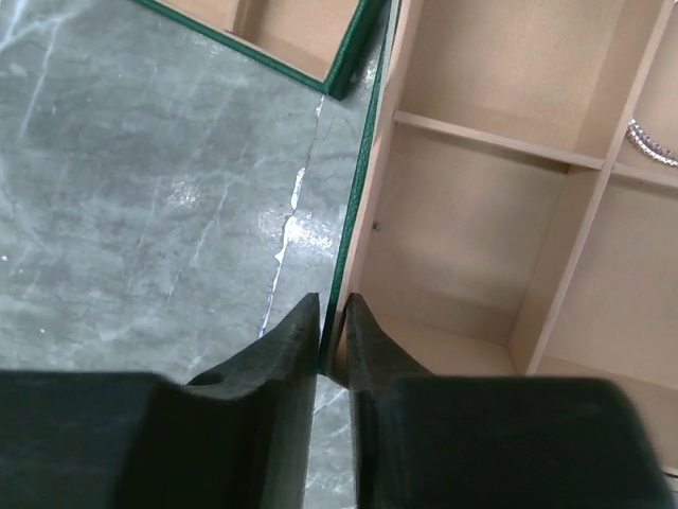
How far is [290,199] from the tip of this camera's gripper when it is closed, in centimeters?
6.0

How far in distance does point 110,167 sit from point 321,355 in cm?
14.4

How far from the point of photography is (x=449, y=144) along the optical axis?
0.17 meters

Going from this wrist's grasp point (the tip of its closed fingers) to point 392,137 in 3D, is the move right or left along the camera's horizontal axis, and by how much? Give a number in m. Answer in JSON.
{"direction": "right", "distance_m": 0.024}

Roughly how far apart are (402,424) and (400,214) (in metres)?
0.15

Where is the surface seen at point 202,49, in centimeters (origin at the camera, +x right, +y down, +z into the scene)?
(-6.1, -8.7, 17.6)

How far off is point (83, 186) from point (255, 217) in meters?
0.09

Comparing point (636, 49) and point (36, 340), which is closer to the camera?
point (636, 49)

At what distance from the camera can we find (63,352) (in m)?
0.23

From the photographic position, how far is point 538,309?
0.17 metres

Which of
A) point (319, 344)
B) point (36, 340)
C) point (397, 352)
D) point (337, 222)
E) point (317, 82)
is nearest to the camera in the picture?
point (397, 352)

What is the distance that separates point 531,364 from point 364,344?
0.333ft

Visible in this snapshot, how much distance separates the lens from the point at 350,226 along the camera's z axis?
5.45 inches

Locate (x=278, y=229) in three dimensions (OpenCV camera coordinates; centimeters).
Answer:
(-3.2, -1.1, 19.1)

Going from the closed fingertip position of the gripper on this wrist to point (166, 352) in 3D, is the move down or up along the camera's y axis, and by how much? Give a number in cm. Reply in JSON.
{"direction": "down", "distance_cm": 3.5}

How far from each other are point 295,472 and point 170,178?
0.499 feet

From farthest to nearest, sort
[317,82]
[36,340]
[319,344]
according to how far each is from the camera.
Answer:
[36,340] → [317,82] → [319,344]

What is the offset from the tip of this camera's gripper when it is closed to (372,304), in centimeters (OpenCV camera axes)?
(1.7, 0.5, 4.0)

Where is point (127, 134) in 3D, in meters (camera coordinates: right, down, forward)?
(-0.102, -0.055, 0.192)

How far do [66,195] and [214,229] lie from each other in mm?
81

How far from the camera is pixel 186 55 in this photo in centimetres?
17.8

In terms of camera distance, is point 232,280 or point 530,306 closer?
point 530,306

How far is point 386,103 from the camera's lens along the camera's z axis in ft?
0.43

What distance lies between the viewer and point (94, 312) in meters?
0.22

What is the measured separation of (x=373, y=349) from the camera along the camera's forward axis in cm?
9.3

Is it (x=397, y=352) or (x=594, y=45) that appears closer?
(x=397, y=352)

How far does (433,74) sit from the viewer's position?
0.16 meters
